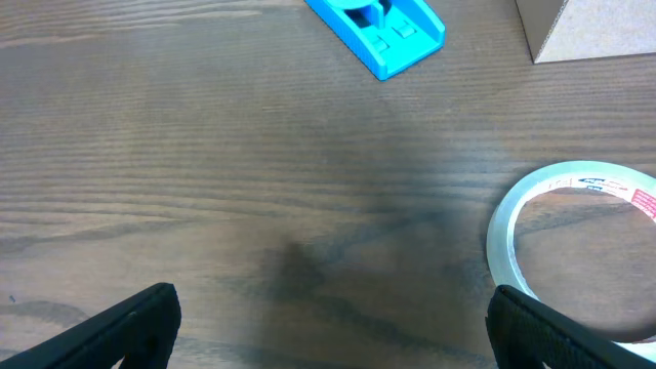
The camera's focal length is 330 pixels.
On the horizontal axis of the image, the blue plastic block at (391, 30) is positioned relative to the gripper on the right.
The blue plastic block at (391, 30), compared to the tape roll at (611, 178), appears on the left side in the image.
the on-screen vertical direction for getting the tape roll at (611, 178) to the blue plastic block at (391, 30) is up
